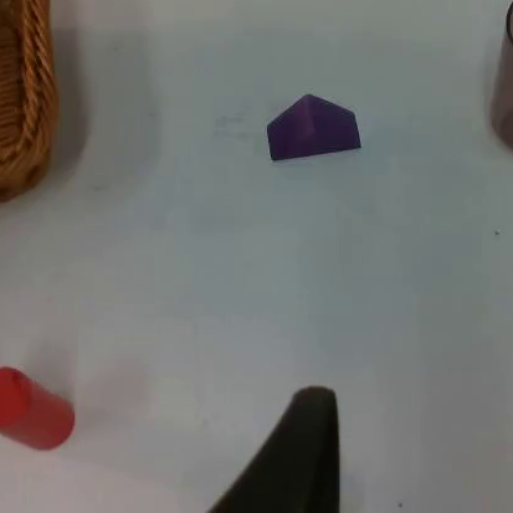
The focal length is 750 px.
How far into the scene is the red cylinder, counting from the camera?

14.1 in

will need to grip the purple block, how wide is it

1.5 in

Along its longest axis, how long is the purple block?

2.3 in

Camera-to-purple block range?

18.3 in

